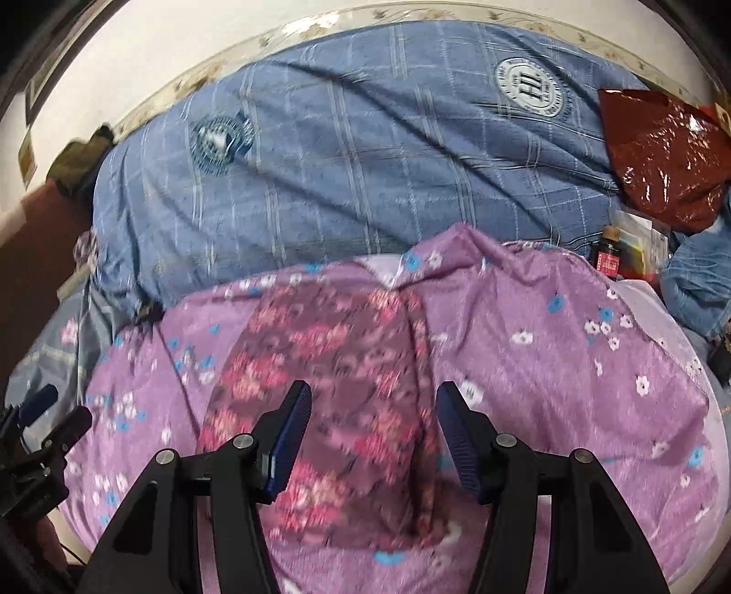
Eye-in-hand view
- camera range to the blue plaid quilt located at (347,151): 0.376 m.
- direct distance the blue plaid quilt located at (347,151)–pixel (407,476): 0.417 m.
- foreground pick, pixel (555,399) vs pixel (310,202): Pixel (555,399).
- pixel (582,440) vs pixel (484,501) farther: Pixel (582,440).
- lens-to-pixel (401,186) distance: 0.385 m.
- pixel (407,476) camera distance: 0.173 m.
